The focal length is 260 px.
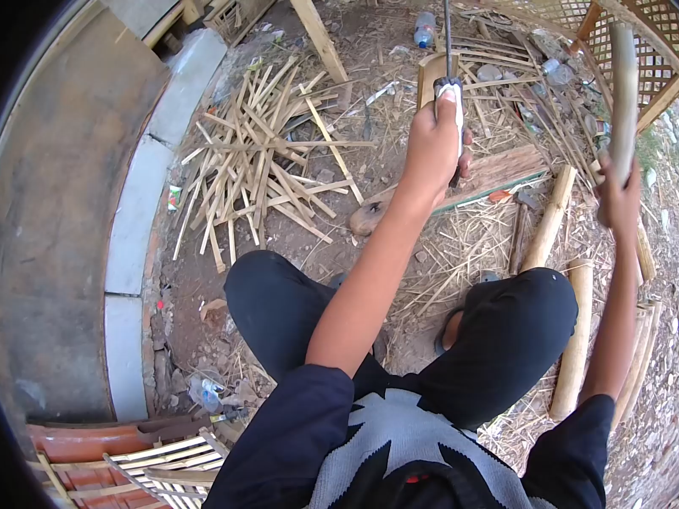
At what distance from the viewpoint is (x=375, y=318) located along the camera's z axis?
28.1 centimetres

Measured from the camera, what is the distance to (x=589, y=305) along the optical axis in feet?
1.677

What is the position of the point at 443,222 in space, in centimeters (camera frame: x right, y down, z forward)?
(31.3, -10.0, 74.4)

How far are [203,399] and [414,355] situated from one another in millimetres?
809

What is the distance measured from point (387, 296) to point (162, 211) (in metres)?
1.079

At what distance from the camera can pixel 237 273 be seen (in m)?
0.346

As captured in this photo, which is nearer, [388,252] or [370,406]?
[388,252]

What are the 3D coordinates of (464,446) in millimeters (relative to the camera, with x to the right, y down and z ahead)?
(142, 234, 224)

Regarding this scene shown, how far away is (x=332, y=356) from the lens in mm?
287

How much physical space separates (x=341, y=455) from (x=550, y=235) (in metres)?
0.780

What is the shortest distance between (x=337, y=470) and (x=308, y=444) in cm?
4.3

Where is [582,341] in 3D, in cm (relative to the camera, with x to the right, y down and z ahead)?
(72.0, 26.3, 49.3)

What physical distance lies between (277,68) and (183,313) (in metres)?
1.126

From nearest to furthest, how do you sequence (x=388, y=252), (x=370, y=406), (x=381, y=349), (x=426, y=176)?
(x=426, y=176) → (x=388, y=252) → (x=370, y=406) → (x=381, y=349)

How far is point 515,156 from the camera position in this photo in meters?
0.673

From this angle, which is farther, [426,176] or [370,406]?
[370,406]

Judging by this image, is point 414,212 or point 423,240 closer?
point 414,212

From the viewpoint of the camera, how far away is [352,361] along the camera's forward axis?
302 millimetres

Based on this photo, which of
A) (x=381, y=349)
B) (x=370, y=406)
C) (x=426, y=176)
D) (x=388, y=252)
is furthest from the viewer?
(x=381, y=349)

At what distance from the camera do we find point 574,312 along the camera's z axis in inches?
8.31

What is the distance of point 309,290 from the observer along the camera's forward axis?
0.379 meters

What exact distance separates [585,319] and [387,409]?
0.689 m

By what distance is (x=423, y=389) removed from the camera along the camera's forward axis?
42.6 cm
